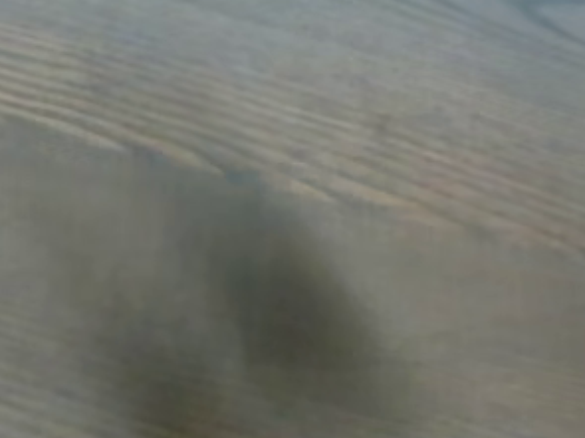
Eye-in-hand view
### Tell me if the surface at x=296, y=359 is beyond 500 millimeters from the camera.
No

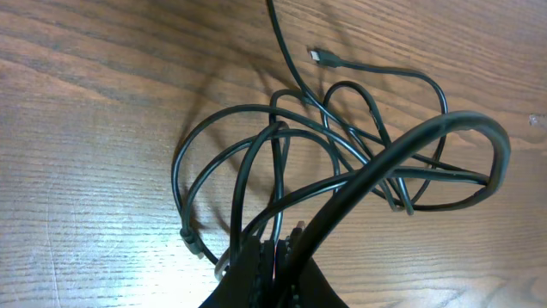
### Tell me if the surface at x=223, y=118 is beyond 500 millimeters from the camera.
No

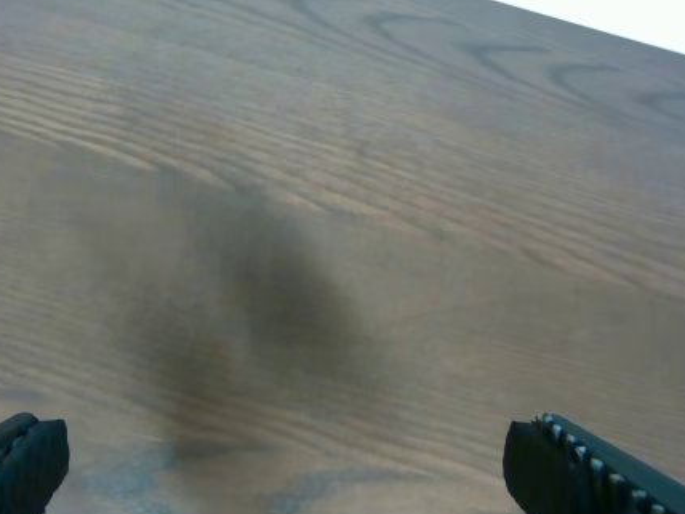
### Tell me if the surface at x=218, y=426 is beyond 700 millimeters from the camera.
No

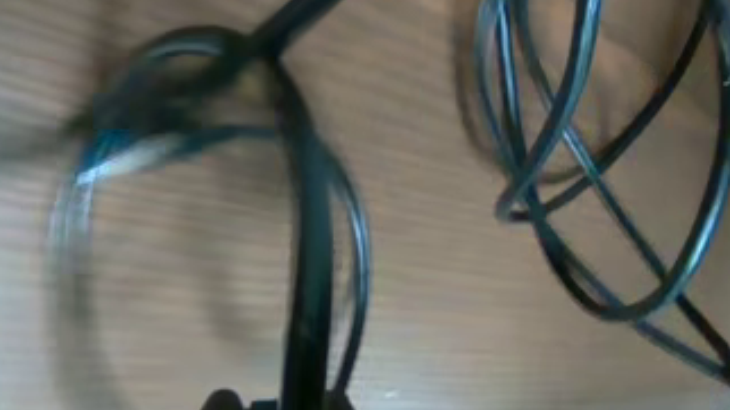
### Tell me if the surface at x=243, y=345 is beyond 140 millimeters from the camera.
Yes

